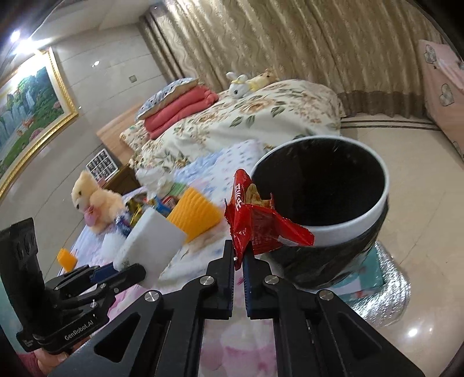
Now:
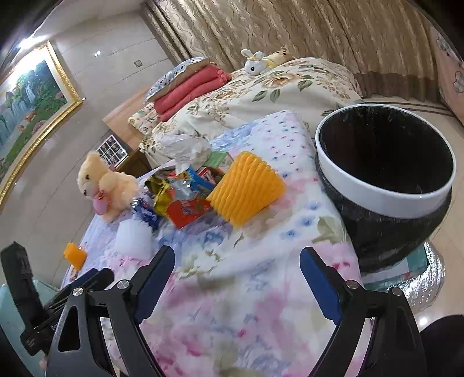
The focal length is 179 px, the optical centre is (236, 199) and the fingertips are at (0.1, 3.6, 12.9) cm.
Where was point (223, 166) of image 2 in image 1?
[182, 196]
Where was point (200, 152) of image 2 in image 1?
[164, 184]
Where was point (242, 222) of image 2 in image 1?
[188, 241]
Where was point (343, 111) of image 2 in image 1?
[287, 145]
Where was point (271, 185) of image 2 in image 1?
[206, 215]
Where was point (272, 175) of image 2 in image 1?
[208, 207]
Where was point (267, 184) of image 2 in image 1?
[204, 214]
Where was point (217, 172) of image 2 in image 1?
[177, 200]
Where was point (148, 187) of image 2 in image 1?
[129, 207]
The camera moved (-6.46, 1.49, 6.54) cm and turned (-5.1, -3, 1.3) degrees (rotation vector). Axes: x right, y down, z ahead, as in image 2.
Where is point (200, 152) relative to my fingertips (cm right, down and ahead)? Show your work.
Match in image 1: (164, 184)
Lens distortion: too large to triangulate
Estimated depth ~ 24.5 cm
Right of the camera ~ -5.0 cm
Down from the camera ~ -6.7 cm
Offset = (right, down, depth) - fingertips = (-5.0, -6.7, 24.5) - (0.1, 3.6, 12.9) = (-5.1, -10.3, 11.6) cm
If I closed now, would that point be between the fingertips? no
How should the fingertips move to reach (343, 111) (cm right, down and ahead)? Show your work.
Match in image 1: (287, 145)
Lens distortion: too large to triangulate
Estimated depth ~ 21.5 cm
Right of the camera ~ 16.7 cm
Down from the camera ~ -13.6 cm
Offset = (right, down, depth) - fingertips = (16.7, -13.6, 21.5) - (0.1, 3.6, 12.9) = (16.6, -17.2, 8.6) cm
If I closed now, would that point be between the fingertips? no
